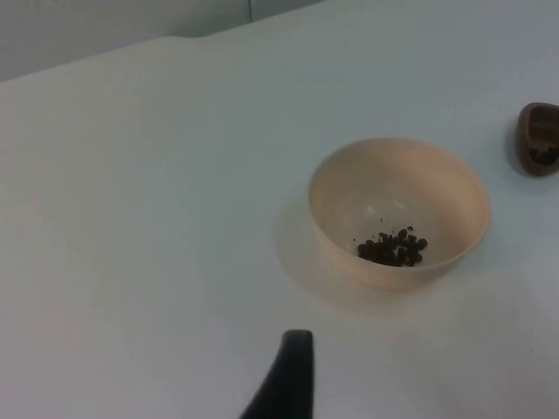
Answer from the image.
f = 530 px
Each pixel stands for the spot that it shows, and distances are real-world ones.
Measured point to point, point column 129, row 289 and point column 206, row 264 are 2.7 inches apart.
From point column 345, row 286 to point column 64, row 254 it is 10.0 inches.
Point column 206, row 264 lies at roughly 18.8 inches from the camera.
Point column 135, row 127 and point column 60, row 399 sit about 12.3 inches from each other.
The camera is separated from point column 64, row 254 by 19.2 inches.
